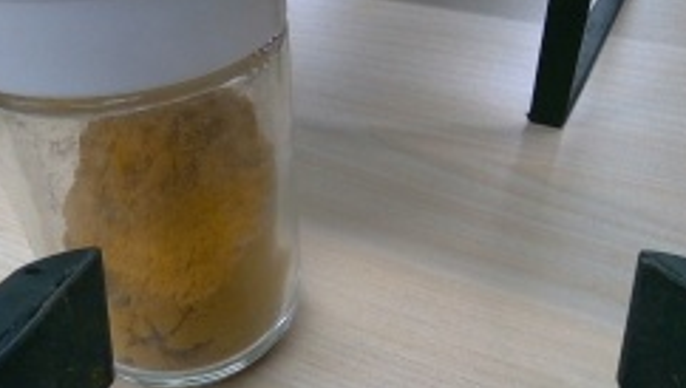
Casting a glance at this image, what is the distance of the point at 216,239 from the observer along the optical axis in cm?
11.2

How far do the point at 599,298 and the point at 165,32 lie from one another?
125 mm

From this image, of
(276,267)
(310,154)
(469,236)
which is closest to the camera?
(276,267)

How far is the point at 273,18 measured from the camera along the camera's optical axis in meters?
0.10

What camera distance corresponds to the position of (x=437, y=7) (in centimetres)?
31.0

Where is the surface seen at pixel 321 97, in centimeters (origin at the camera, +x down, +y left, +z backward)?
(-3.7, 0.9, -24.1)

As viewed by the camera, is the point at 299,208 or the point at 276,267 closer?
the point at 276,267

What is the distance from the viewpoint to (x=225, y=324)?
12.4 cm

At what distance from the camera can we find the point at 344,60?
266 mm

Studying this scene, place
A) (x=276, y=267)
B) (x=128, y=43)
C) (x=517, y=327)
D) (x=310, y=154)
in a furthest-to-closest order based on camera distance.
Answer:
1. (x=310, y=154)
2. (x=517, y=327)
3. (x=276, y=267)
4. (x=128, y=43)

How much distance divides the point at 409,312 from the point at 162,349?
0.206 ft

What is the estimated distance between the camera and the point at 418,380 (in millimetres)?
139

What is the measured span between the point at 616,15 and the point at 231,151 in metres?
0.25

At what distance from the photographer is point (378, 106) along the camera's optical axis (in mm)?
235

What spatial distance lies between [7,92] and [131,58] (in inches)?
0.81

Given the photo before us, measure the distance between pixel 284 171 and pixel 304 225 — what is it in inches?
2.43

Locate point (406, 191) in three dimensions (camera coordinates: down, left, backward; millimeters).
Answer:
(-1, -20, -194)

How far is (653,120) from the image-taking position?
0.23 m

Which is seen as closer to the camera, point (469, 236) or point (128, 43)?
point (128, 43)

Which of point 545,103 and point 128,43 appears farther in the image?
point 545,103

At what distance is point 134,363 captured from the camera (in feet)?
0.41

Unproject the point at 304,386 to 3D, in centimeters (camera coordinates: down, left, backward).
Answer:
(4.4, 0.9, -13.8)

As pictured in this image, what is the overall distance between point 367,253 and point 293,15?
170 mm
